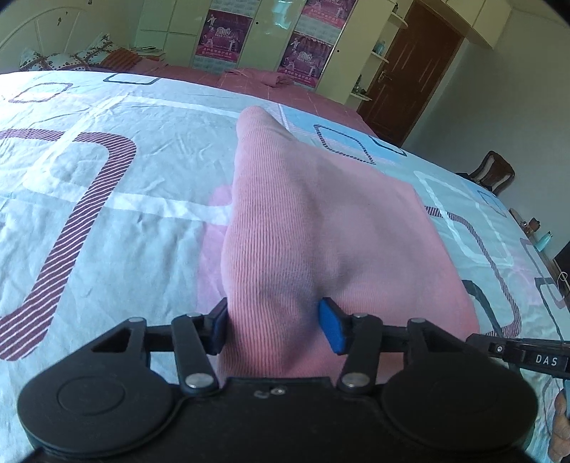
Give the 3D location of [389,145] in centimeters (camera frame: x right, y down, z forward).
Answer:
(25.9, -22.7, 56.0)

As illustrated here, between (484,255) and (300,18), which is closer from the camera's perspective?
(484,255)

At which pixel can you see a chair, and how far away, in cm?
(493, 173), 180.8 cm

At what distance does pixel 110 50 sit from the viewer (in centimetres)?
104.9

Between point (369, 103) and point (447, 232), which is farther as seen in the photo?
point (369, 103)

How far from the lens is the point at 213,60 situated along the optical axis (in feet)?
6.120

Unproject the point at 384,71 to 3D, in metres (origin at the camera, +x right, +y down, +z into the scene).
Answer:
(1.204, -1.953, 2.400)

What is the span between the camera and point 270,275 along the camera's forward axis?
139mm

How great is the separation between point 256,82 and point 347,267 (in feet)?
5.223

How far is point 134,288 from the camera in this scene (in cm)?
14.1

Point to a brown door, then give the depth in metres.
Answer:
(409, 71), 2.393 metres

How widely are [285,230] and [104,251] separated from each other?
4.88 inches

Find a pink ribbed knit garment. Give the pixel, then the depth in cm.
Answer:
[320, 228], 18.1 cm

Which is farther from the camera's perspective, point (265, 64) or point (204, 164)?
point (265, 64)

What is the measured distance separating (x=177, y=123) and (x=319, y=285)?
0.920 feet

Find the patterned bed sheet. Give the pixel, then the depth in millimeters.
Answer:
(106, 177), 202 millimeters

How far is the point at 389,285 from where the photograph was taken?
0.190m

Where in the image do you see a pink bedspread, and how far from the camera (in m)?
[278, 85], 1.554 m

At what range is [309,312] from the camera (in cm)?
14.0

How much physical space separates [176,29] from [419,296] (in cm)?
253.4

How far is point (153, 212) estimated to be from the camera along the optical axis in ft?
0.635

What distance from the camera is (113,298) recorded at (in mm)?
130
